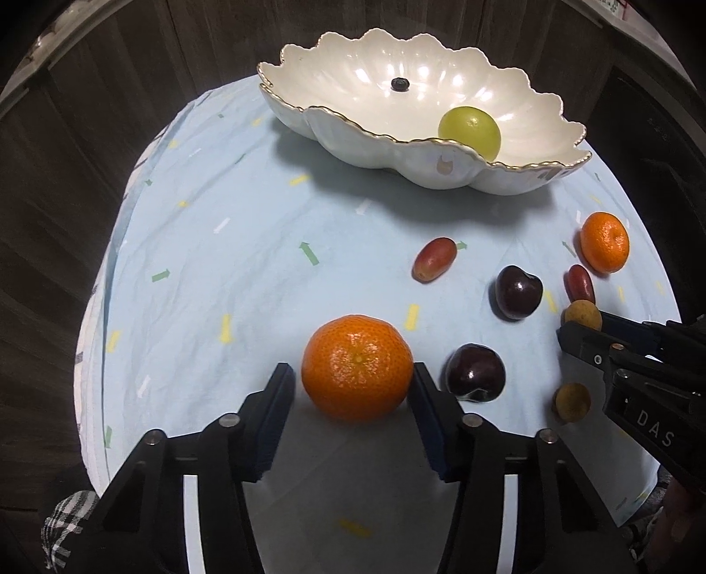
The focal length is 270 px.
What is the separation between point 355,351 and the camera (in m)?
0.098

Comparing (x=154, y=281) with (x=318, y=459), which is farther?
(x=154, y=281)

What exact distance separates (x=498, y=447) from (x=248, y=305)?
131 millimetres

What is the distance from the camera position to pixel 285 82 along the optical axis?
0.173m

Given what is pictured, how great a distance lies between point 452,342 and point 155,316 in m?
0.174

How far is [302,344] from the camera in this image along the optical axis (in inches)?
5.19

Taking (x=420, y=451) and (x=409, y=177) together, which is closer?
(x=420, y=451)

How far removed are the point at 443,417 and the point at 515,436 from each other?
0.027m

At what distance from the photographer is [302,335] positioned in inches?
5.26

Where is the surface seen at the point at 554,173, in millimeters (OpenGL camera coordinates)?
(115, 71, -108)

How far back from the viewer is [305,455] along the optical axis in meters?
0.111

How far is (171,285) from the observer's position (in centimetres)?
14.5

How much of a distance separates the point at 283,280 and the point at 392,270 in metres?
0.061

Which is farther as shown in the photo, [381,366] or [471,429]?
[381,366]

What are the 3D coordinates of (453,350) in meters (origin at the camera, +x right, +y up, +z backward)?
(0.053, -0.026, -0.131)

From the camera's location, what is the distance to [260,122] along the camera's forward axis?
216mm

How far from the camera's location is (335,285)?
0.145m

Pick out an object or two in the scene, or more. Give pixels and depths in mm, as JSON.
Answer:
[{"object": "green grape", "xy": [470, 130], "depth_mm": 147}, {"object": "small yellow-brown fruit", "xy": [582, 315], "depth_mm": 117}, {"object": "light blue cloth", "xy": [220, 264], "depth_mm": 150}, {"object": "blueberry", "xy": [399, 83], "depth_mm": 226}, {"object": "mandarin", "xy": [357, 373], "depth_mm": 94}, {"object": "white scalloped bowl", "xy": [353, 137], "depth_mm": 120}]
